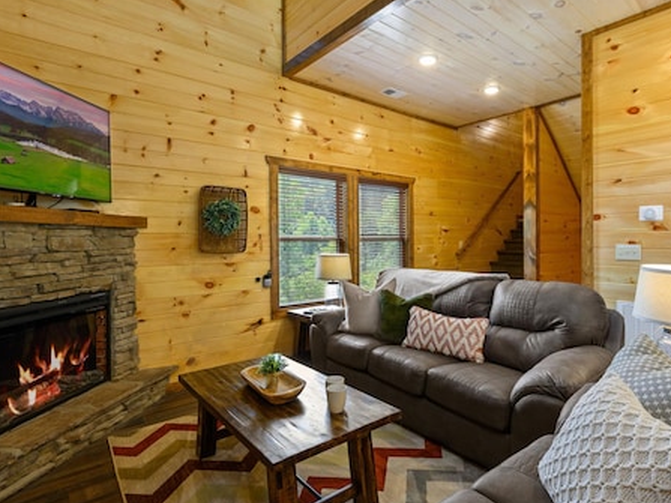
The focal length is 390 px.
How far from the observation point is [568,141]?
4.38m

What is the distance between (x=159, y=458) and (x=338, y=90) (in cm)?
364

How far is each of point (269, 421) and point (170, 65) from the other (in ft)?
9.95

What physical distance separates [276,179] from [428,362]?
2.36 m

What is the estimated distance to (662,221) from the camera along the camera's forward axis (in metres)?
2.40

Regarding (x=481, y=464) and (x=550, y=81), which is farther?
(x=550, y=81)

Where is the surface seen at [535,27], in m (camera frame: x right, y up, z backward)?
(1.49, 1.65, -2.75)

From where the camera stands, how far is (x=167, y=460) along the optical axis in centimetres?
235

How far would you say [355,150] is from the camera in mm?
4463

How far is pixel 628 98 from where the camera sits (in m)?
2.56

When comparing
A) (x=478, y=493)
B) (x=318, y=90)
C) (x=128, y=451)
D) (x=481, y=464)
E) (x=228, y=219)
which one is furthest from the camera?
(x=318, y=90)

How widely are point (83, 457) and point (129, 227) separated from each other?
1539 millimetres

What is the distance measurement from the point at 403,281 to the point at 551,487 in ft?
7.68

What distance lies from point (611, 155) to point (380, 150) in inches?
99.3

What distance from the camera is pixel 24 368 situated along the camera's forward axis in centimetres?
256

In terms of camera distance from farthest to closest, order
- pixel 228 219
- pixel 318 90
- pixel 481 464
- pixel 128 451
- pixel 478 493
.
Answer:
pixel 318 90, pixel 228 219, pixel 128 451, pixel 481 464, pixel 478 493

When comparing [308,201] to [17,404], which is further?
[308,201]

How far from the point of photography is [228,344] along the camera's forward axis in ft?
12.2

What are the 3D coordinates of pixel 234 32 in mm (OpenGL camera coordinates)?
(-879, 1992, -3729)

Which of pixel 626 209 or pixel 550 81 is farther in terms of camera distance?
pixel 550 81

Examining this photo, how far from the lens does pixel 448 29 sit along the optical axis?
2.85 meters

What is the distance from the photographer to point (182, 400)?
3217 mm

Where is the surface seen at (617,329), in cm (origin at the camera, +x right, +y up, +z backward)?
(170, -47, -216)
